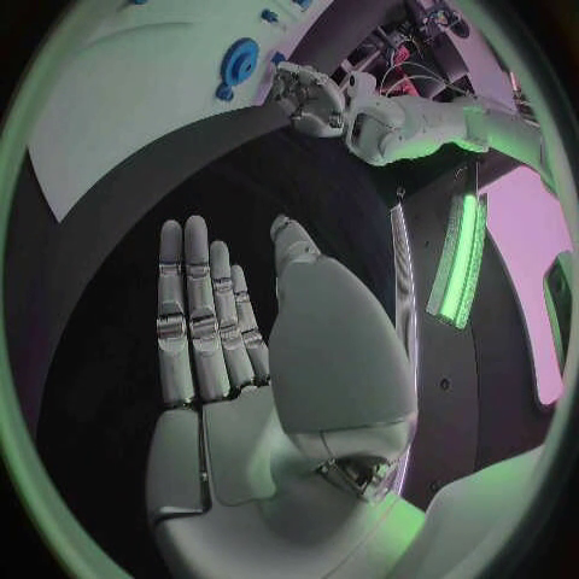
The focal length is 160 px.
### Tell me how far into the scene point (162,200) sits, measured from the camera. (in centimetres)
23 cm

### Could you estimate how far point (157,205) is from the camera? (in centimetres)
22 cm

